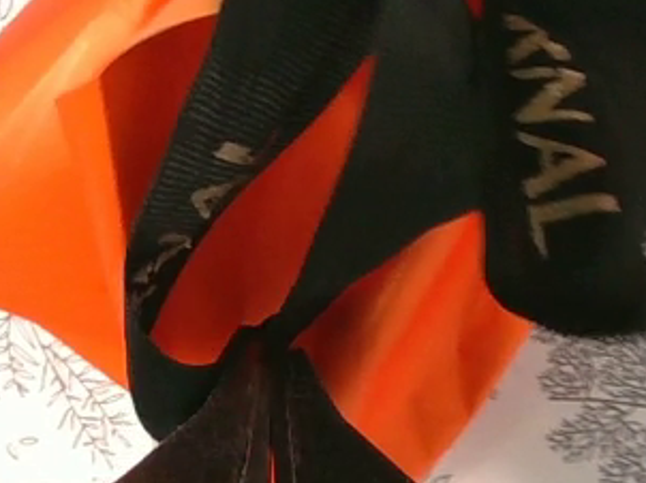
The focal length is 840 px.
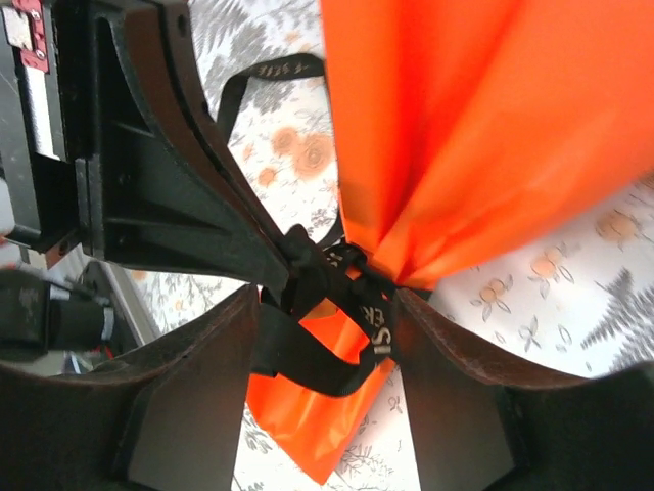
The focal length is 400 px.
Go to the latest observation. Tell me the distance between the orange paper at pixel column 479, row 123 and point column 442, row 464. Around 16.5 cm.
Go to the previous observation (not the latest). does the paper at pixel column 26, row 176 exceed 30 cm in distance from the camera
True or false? False.
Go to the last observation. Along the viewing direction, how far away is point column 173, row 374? Around 7.0 cm.
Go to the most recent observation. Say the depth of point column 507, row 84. Around 19.3 cm.
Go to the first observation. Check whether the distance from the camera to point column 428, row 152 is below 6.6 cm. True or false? False.
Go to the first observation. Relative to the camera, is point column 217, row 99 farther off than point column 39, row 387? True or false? False.
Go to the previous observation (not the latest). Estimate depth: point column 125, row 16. Around 12.1 cm.
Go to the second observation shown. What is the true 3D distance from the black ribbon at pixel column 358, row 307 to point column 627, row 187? Around 17.0 cm.
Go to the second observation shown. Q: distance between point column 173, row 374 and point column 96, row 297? Around 51.1 cm.
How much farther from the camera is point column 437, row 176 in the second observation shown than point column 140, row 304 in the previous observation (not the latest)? 9.1 cm.
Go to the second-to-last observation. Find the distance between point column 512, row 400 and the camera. Around 19.1 cm.
